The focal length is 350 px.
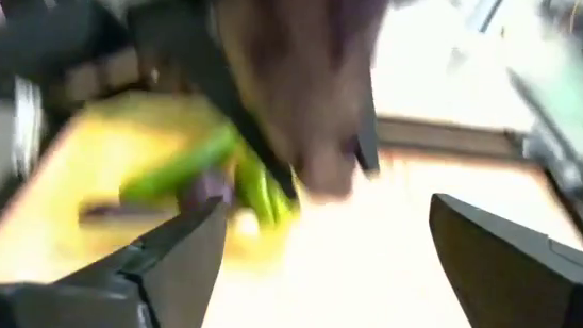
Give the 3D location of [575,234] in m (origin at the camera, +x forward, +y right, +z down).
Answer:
(0.478, 0.392, 0.098)

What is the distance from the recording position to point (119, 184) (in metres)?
0.435

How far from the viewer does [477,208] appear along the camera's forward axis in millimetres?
92

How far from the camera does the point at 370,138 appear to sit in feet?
0.431

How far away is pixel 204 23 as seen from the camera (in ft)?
0.403

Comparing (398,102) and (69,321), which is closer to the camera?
(69,321)

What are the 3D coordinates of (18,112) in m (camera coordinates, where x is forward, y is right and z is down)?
(0.409, -0.330, -0.062)

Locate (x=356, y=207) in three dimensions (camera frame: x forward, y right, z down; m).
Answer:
(0.461, 0.087, 0.057)

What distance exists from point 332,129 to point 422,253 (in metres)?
0.362

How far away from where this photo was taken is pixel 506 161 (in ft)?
1.817

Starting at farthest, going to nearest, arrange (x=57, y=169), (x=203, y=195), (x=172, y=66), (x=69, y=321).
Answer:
(x=57, y=169) > (x=203, y=195) > (x=172, y=66) > (x=69, y=321)

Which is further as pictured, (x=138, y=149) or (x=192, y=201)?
(x=138, y=149)

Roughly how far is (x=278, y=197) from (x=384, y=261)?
14.7 centimetres

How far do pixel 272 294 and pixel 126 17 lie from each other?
0.306 meters

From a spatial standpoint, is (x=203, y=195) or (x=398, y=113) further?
(x=398, y=113)

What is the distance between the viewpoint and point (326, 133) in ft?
0.383

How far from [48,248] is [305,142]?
37.7cm

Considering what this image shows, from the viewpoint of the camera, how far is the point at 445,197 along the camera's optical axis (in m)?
0.100

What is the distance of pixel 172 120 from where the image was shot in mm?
493

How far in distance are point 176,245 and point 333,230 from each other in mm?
370

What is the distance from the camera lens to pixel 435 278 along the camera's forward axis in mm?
403

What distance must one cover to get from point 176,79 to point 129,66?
0.022m

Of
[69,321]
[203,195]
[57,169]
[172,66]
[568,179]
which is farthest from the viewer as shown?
[568,179]
